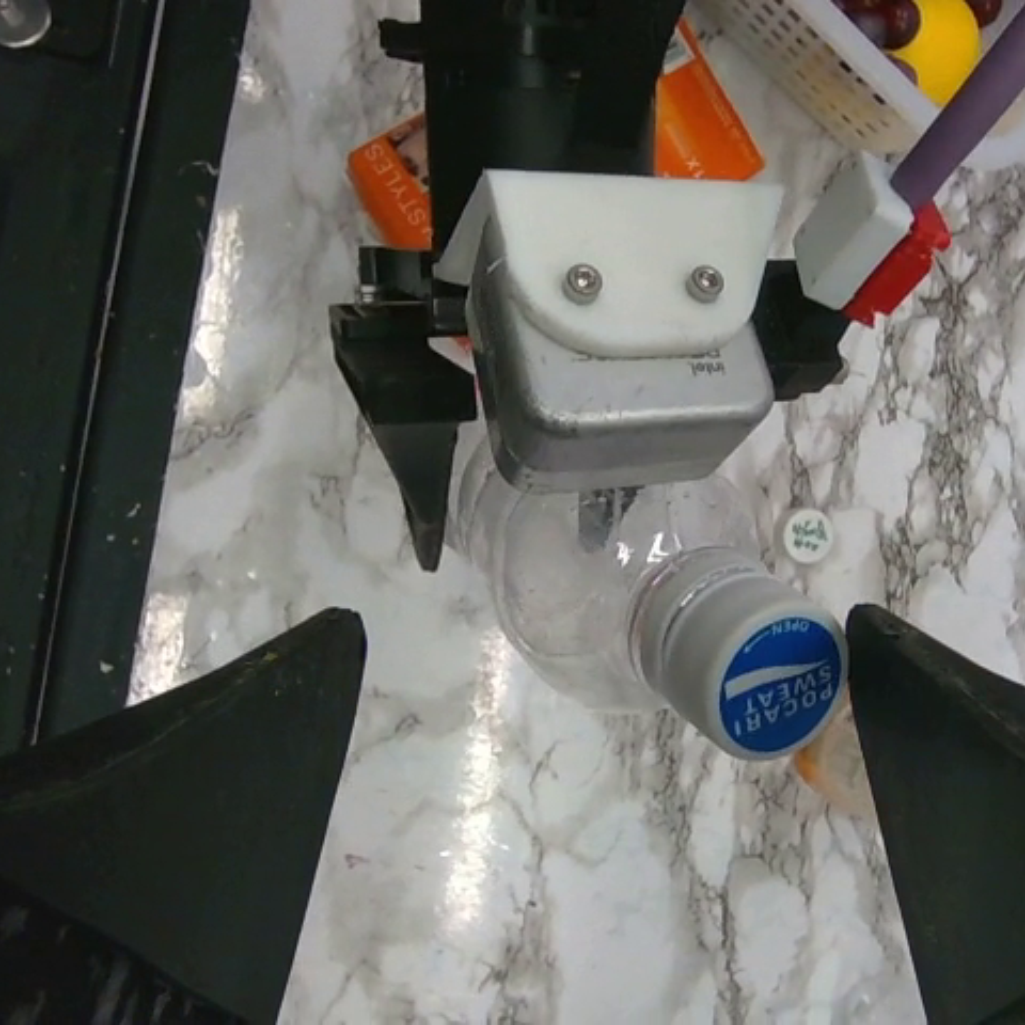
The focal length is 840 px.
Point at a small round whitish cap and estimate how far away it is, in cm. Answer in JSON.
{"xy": [744, 656], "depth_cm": 13.6}
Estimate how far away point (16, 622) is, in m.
0.361
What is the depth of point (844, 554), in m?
0.464
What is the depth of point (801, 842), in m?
0.463
